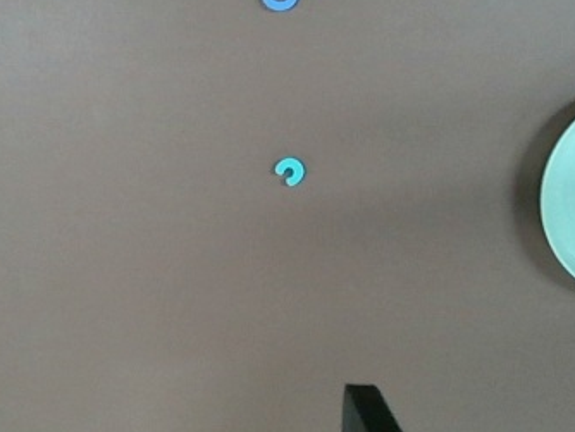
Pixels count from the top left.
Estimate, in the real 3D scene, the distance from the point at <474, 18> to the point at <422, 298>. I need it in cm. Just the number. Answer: 26.1
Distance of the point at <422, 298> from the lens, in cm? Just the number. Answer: 66.1
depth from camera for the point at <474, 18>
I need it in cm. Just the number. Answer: 60.5
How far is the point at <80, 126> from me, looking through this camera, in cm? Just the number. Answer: 58.2
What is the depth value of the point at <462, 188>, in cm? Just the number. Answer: 64.0
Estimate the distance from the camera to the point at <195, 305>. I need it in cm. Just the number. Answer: 63.5
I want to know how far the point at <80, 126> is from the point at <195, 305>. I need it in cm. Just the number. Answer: 20.0
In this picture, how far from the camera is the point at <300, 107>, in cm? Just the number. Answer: 60.4
